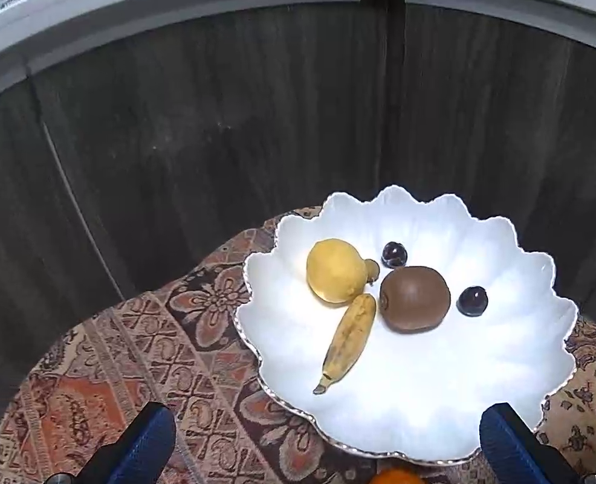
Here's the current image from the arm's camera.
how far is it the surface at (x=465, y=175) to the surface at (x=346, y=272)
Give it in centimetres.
25.3 cm.
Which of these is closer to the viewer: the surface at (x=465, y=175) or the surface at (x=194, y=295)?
The surface at (x=194, y=295).
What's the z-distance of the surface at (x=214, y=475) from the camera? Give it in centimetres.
23.5 cm.
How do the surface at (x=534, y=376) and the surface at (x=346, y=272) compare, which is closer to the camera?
The surface at (x=534, y=376).
